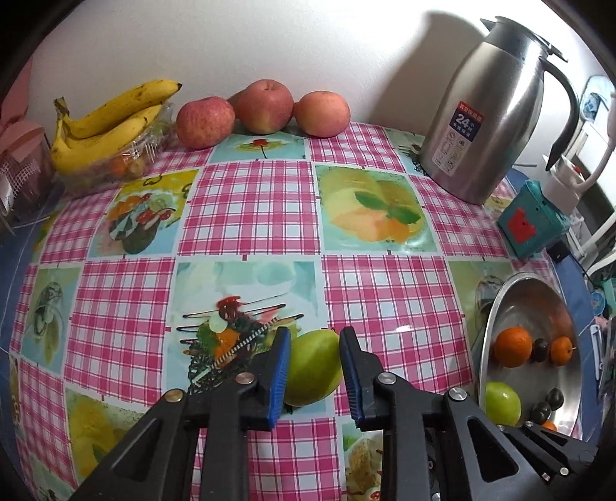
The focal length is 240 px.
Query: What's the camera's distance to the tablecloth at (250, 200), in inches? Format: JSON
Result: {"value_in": 8.4}
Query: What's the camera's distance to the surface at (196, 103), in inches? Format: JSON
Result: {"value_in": 8.3}
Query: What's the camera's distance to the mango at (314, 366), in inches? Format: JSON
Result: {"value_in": 4.8}
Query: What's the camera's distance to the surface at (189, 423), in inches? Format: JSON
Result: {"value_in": 2.4}
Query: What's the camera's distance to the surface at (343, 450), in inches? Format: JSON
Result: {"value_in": 5.0}
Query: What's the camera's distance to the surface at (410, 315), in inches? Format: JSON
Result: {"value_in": 7.0}
